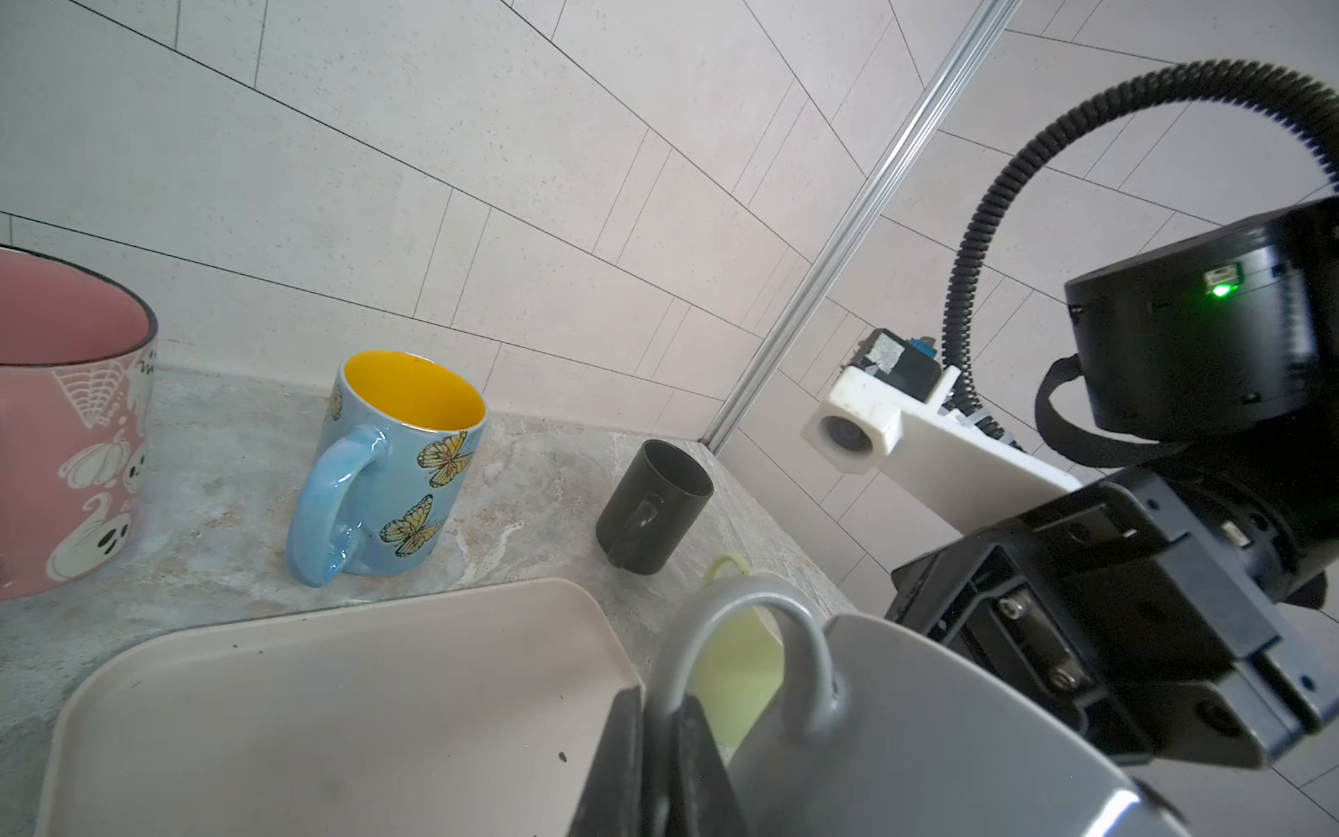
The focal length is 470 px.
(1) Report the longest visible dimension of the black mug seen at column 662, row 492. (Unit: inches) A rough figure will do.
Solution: approx. 5 in
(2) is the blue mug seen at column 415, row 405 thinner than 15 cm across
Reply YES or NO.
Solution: YES
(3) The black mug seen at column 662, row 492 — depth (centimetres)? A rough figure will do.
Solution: approx. 41 cm
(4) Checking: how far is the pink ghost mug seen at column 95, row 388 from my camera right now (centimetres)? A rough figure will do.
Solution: approx. 18 cm
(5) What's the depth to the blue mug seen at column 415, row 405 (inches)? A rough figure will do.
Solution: approx. 13 in
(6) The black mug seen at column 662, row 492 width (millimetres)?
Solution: approx. 76 mm
